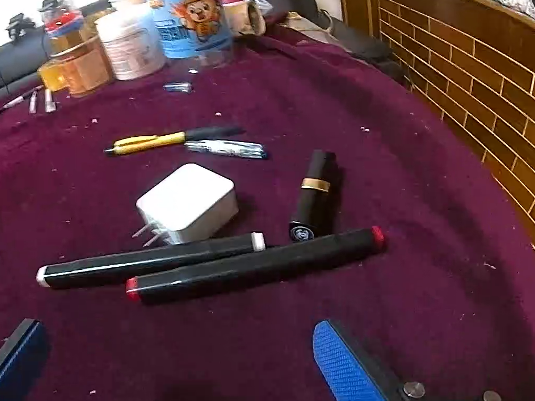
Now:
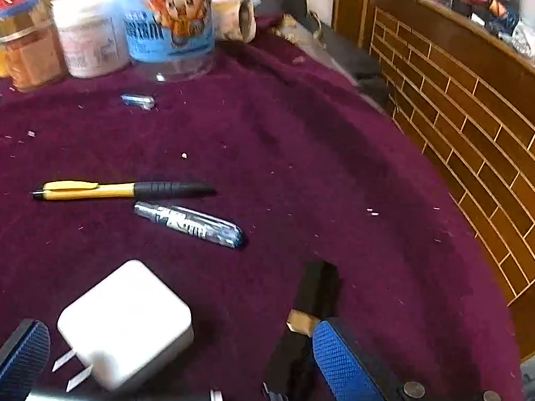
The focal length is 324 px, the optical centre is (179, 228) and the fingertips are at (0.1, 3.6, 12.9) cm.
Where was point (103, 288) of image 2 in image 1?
[168, 180]
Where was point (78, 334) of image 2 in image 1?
[153, 207]
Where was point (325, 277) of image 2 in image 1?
[328, 159]
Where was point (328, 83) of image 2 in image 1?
[327, 53]
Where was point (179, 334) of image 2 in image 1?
[226, 193]
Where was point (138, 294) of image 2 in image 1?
[194, 179]
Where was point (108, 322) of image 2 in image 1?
[174, 197]
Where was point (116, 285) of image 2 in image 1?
[177, 177]
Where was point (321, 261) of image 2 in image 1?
[325, 152]
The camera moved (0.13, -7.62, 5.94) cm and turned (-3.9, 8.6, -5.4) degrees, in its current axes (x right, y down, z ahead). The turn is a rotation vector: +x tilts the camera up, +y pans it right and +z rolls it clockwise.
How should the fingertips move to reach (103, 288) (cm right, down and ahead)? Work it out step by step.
Same point in image 1: (168, 180)
Lens distortion: small
Without the rotation = (168, 180) rotated by (3.9, -8.6, 5.4) degrees = (124, 153)
Parallax in y = 153 − 288 = -135 px
Pixels from centre = 153 − 228 = -75 px
Depth = (focal length × move down − pixels from centre × move ahead) / parallax = (324 × (-7.62) − (-75) × 5.94) / (-135) = (-2468.88 − (-445.5)) / (-135) = -2023.38 / (-135) = 15.0 cm
Right of the camera = (x − centre x) × depth / focal length = (103 − 179) × 15.0 / 324 = -3.5 cm
Down from the camera = (y − centre y) × depth / focal length = (288 − 228) × 15.0 / 324 = 2.8 cm
Offset = (right, down, depth) − fingertips = (-3.5, 2.8, 15.0) − (0.1, 3.6, 12.9) = (-3.6, -0.8, 2.1) cm
Between the fingers? no
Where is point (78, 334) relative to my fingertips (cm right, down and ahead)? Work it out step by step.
Same point in image 1: (153, 207)
Lens distortion: significant, but it mostly cancels in the depth
Without the rotation = (153, 207) rotated by (3.9, -8.6, 5.4) degrees = (106, 179)
Parallax in y = 179 − 334 = -155 px
Pixels from centre = 179 − 228 = -49 px
Depth = (focal length × move down − pixels from centre × move ahead) / parallax = (324 × (-7.62) − (-49) × 5.94) / (-155) = (-2468.88 − (-291.06)) / (-155) = -2177.82 / (-155) = 14.1 cm
Right of the camera ≈ -4.7 cm
Down from the camera ≈ 5.0 cm
Offset = (right, down, depth) − fingertips = (-4.7, 5.0, 14.1) − (0.1, 3.6, 12.9) = (-4.8, 1.4, 1.2) cm
Between the fingers? maybe
